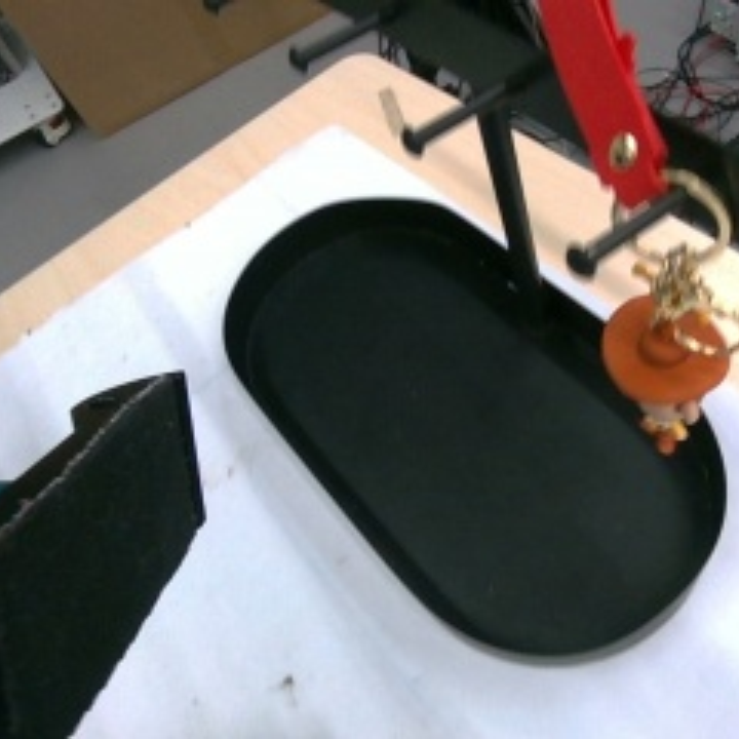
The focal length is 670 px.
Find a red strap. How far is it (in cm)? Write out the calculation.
Location: (589, 44)
Edges: (573, 109), (637, 88)
Size in pixels = √((637 − 573)² + (109 − 88)²) = 67 px
Physical size ≈ 1.7 cm
Distance from the camera = focal length × physical size ÷ size in pixels = 670 × 1.7 ÷ 67 = 17.0 cm
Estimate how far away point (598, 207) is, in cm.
43.0
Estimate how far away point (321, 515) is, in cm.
33.3
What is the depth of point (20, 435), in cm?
40.0
